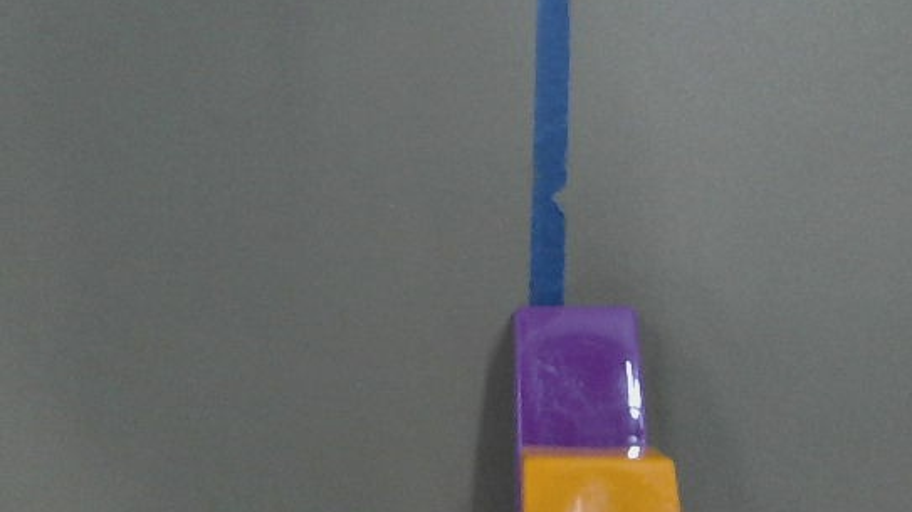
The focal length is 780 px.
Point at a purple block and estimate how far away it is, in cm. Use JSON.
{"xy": [576, 353], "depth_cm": 19.2}
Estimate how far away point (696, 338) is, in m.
0.22
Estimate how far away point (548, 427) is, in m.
0.18
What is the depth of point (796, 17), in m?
0.23
